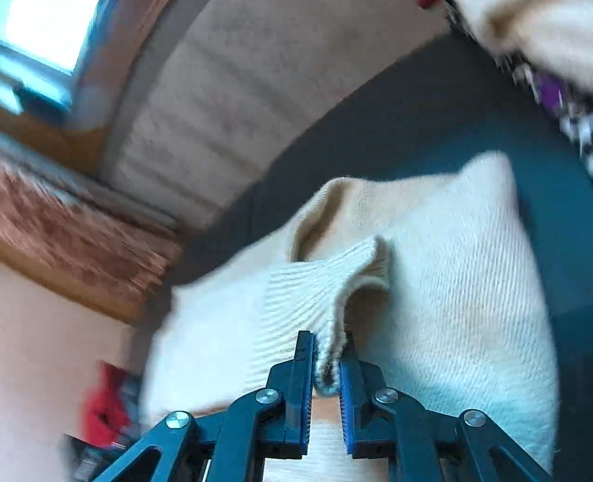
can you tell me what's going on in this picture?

a dark two-jawed gripper is pinching a fold of cream ribbed fabric that's lying on a dark surface, with a blurry room behind it.

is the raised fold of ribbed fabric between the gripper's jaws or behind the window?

between

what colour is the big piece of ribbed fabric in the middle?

cream or off-white

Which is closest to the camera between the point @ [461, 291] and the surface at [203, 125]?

Checking the point @ [461, 291] against the surface at [203, 125], the one with less depth is the point @ [461, 291].

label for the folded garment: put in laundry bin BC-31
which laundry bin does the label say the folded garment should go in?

bin BC-31

